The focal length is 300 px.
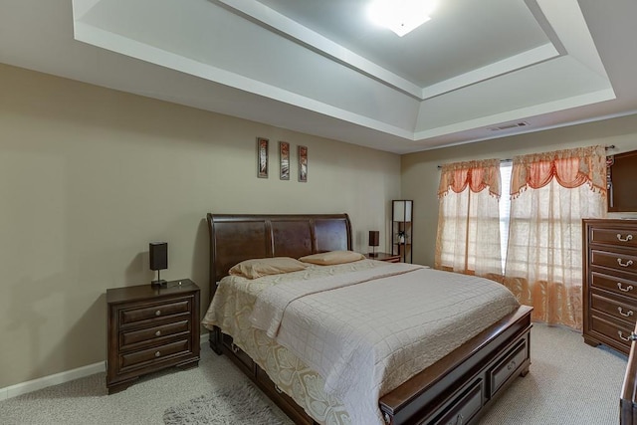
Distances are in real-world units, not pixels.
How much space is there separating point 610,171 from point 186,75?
4434 mm

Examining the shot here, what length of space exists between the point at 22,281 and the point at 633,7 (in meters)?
4.35

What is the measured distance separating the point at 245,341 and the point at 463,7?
3.21 m

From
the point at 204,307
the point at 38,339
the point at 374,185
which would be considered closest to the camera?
the point at 38,339

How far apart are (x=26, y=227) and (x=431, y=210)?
502 cm

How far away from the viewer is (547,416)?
2.08 metres

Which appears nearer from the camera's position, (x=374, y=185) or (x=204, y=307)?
(x=204, y=307)

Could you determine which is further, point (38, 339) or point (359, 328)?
point (38, 339)

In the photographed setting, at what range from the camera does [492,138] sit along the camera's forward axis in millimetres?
4316

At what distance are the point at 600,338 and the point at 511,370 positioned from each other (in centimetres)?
156

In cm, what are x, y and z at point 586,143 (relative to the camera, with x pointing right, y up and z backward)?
(316, 81, -350)

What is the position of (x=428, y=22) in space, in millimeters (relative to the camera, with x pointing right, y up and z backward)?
(938, 1622, -2537)

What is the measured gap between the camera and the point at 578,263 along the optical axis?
3543 mm

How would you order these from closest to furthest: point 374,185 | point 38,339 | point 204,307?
point 38,339, point 204,307, point 374,185

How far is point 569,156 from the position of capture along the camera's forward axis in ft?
11.7

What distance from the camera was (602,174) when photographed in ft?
10.9

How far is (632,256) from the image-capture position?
2.76 meters

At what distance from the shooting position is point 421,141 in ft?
15.0

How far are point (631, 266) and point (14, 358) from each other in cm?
532

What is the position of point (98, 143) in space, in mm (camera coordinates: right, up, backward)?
(-1961, 611, -2645)

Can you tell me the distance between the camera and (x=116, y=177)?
2736 millimetres

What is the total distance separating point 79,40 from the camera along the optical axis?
6.43 feet

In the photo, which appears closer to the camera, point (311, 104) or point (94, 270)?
point (94, 270)
